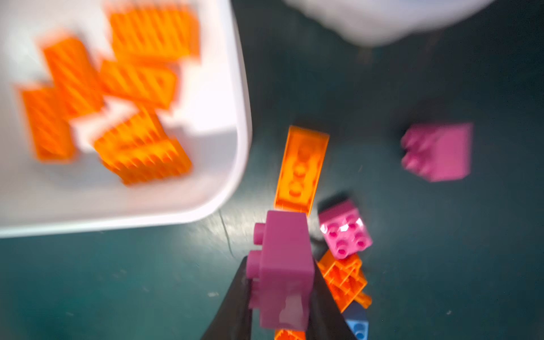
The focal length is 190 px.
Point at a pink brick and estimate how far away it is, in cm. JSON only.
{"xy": [280, 266], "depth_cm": 6.5}
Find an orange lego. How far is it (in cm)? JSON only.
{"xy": [306, 142], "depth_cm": 15.3}
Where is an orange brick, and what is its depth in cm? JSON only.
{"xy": [50, 128], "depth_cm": 17.2}
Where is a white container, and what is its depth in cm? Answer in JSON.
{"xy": [74, 197], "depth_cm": 18.3}
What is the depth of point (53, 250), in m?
0.22
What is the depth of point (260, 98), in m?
0.16
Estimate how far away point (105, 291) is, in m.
0.22
